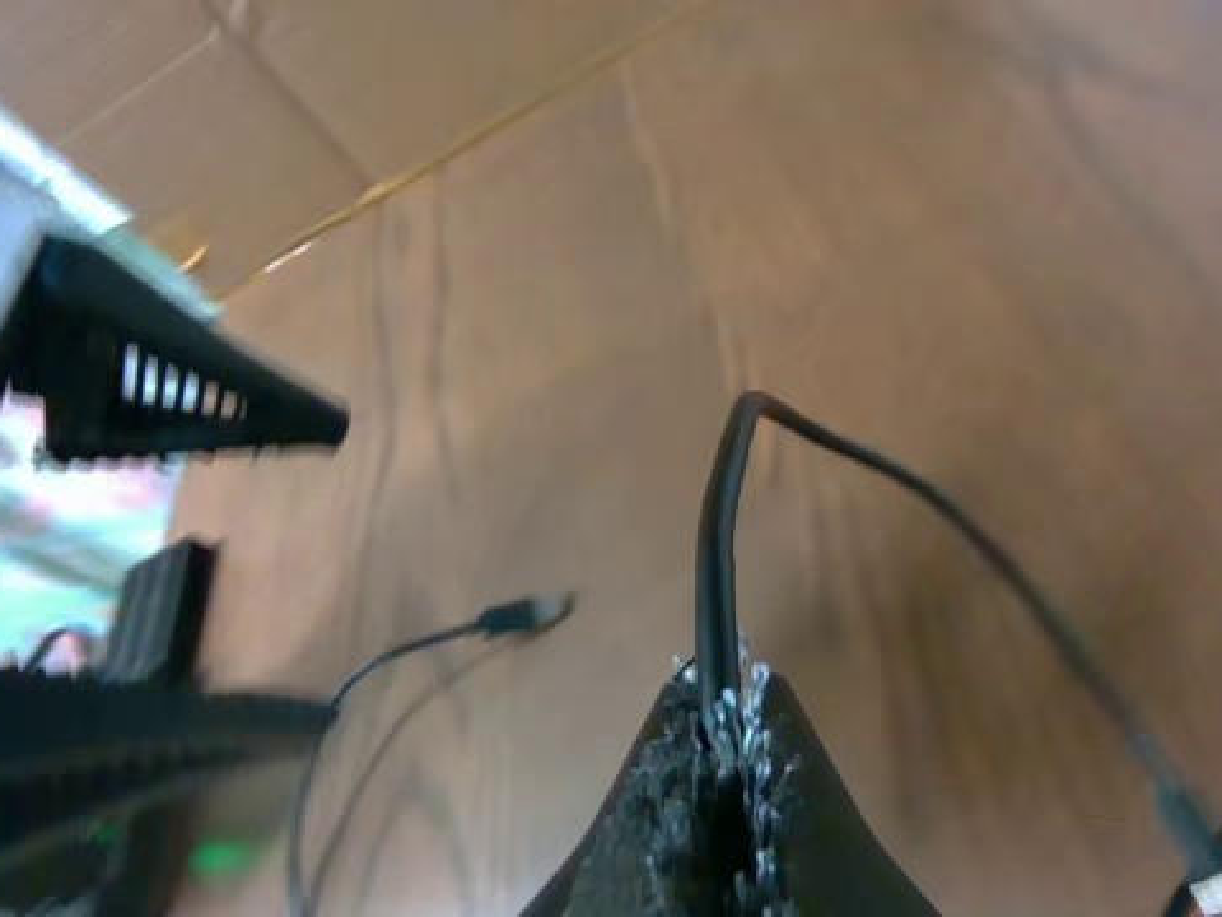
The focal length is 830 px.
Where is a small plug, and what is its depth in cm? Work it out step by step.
Position in the image: (533, 612)
Opposite edges: (476, 621), (572, 609)
Size in the image = √((572 − 476)² + (621 − 609)²) = 97 px
Real size ≈ 5.0 cm
Distance = focal length × real size ÷ size in the image = 830 × 5.0 ÷ 97 = 42.8 cm
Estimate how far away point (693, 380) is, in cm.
46.9
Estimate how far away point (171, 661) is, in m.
0.51
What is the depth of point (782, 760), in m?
0.08
